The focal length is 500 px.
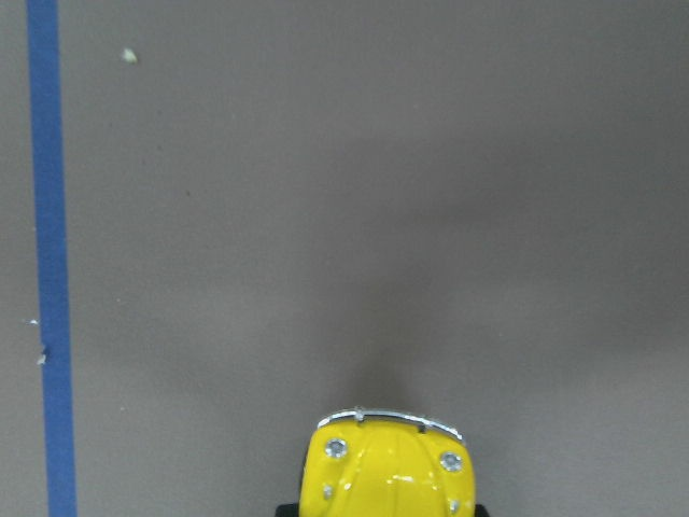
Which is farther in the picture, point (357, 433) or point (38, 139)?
point (38, 139)

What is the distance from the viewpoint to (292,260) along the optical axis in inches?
6.73

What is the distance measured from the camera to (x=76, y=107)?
166mm

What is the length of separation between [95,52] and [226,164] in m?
0.056

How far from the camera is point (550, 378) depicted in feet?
0.576

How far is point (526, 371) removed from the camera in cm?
17.5

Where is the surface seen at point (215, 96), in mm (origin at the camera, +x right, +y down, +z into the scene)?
(-43, -55, 167)

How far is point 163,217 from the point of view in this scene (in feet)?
0.555

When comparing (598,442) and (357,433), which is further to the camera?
(598,442)

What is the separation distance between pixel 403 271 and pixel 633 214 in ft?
0.270

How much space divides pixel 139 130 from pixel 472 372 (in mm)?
140

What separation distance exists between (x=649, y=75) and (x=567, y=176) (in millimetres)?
44

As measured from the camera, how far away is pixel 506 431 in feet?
0.579

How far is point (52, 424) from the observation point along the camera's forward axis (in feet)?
0.565

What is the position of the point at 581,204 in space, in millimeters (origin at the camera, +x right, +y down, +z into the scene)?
(82, -19, 172)

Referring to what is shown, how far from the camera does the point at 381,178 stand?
170 millimetres

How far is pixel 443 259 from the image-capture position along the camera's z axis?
0.565ft

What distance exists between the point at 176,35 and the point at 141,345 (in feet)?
0.344

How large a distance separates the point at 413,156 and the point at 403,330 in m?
0.060

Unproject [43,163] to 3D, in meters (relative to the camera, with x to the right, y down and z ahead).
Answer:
(-0.101, -0.033, 0.167)

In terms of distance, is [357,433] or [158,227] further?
[158,227]
